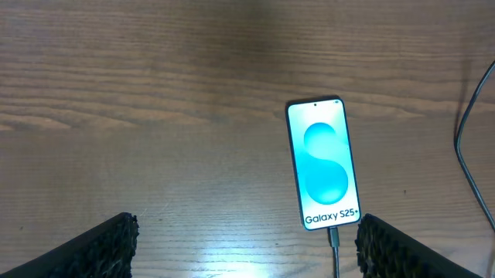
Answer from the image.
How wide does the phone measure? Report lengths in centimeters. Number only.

8

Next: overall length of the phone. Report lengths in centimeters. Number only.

16

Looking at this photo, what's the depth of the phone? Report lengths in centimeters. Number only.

31

